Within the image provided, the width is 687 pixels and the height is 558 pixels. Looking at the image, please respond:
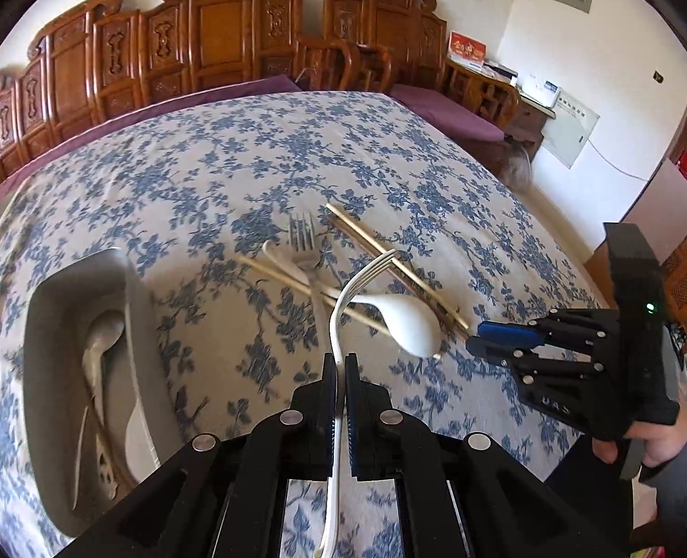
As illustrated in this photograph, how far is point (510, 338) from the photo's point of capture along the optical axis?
0.191 m

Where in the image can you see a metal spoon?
(96, 347)

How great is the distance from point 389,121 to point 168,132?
0.431 m

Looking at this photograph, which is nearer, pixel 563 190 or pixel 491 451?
pixel 491 451

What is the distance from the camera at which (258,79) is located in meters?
0.956

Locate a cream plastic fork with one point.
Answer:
[347,296]

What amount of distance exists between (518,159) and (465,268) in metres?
1.588

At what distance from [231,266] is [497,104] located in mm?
1388

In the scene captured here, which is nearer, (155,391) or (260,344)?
(155,391)

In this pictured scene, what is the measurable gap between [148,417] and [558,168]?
197.0 centimetres

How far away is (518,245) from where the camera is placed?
32.9 centimetres

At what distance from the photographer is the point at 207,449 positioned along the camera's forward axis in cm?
5.9

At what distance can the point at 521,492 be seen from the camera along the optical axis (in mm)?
44

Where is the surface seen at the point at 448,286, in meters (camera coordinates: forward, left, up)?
(0.266, -0.104, -0.006)

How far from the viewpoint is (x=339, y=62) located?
0.698 m

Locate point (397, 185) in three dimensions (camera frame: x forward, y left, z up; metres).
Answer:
(0.356, -0.072, 0.125)

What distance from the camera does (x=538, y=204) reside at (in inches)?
56.38

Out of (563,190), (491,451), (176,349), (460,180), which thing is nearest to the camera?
(491,451)

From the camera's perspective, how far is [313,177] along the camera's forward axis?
34.0cm

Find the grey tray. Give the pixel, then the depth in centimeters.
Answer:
[133,301], 15.7 centimeters
